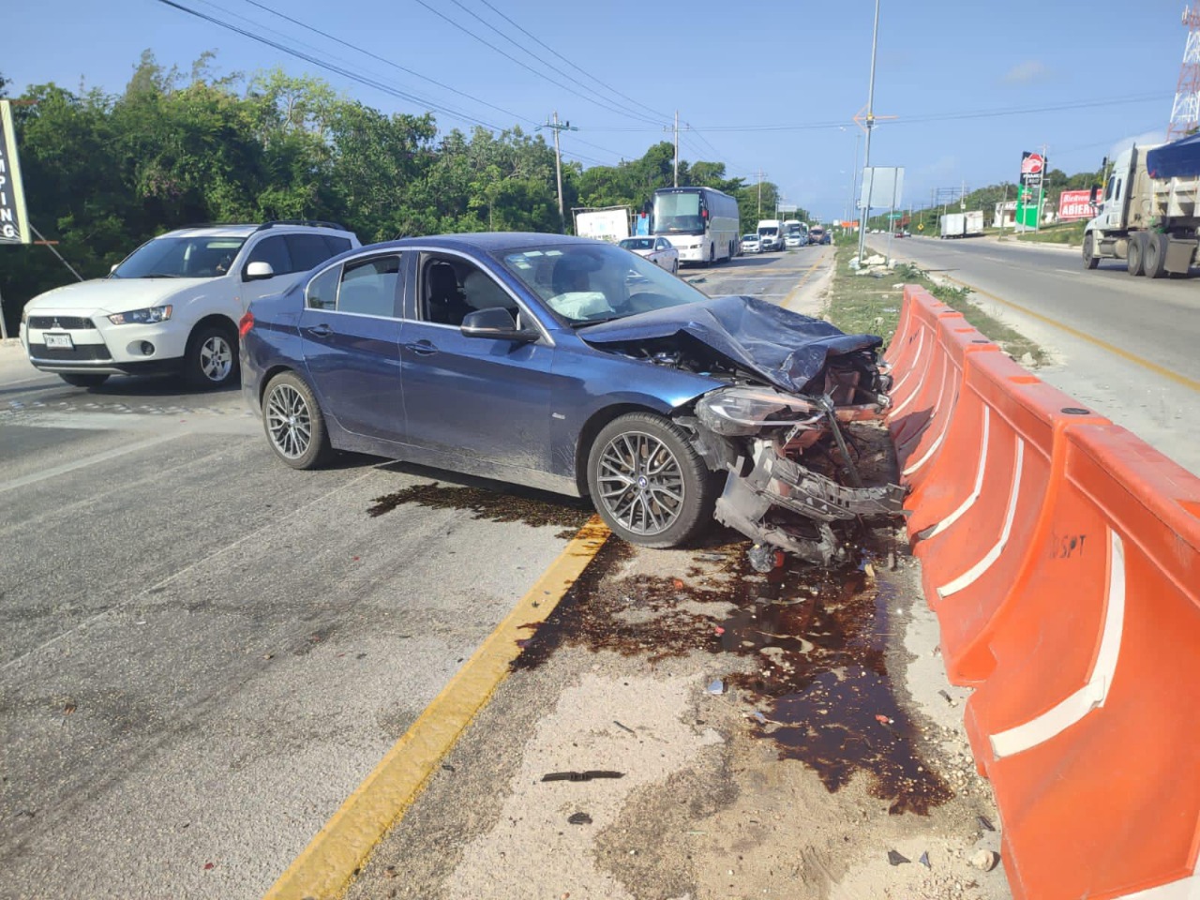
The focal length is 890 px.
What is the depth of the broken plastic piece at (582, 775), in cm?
299.6
